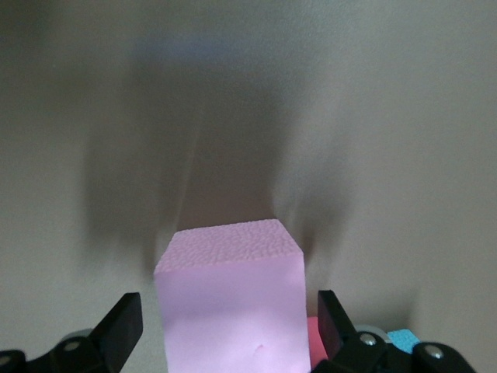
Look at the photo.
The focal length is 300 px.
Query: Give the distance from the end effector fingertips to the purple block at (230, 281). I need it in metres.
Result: 0.05 m.
